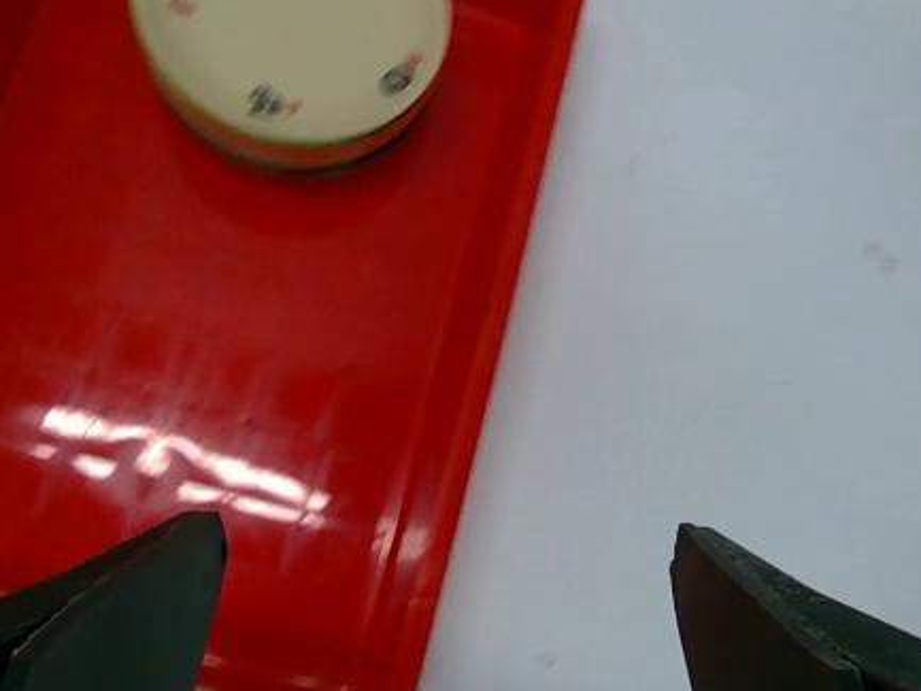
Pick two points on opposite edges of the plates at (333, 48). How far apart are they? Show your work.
Physical span ≈ 14.7 cm
Opposite edges: (143, 48), (447, 48)
Span in pixels = 447 − 143 = 304 px
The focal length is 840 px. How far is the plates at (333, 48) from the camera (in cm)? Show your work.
Distance = focal length × physical span ÷ span in pixels = 840 × 14.7 ÷ 304 = 40.6 cm
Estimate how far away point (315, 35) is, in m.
0.412
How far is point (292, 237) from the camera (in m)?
0.448
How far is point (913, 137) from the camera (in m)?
0.553
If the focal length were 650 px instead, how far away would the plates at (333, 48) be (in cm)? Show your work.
Distance = focal length × physical span ÷ span in pixels = 650 × 14.7 ÷ 304 = 31.4 cm
